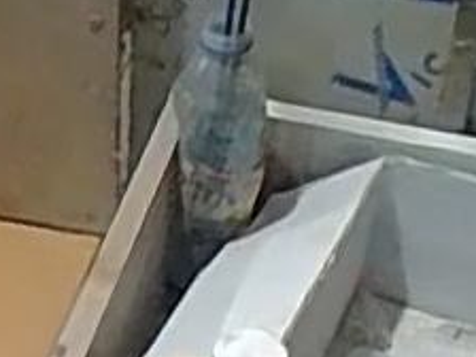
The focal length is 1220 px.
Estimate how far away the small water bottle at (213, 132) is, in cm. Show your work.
Endpoints: (213, 26), (227, 240)
True span ≈ 13.4 cm
Span in pixels = sqrt((227 - 213)^2 + (240 - 26)^2) = 214 px
Depth = focal length * true span / span in pixels = 1220 * 13.4 / 214 = 76.4 cm
